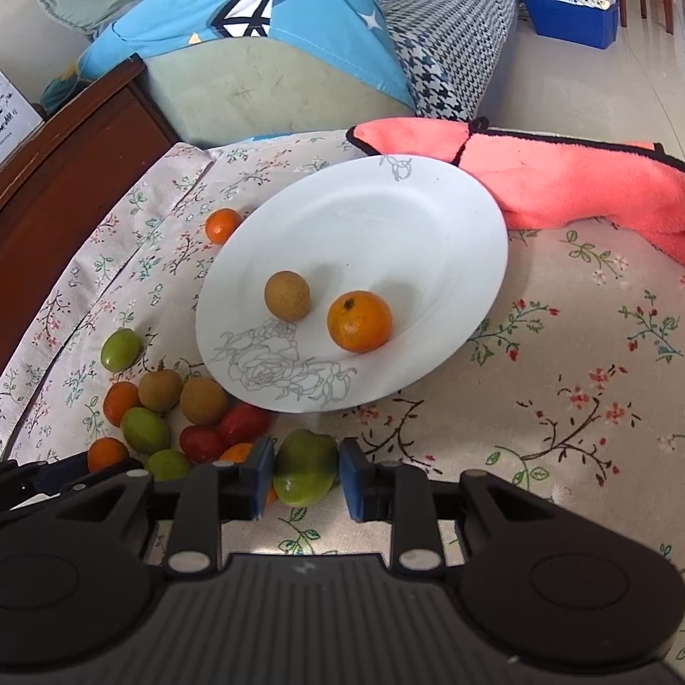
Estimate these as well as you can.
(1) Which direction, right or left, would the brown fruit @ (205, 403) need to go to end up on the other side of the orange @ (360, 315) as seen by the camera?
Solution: right
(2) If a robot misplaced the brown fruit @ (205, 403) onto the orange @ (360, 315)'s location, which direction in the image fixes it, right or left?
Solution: left
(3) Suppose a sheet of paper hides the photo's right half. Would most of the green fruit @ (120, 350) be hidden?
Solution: no
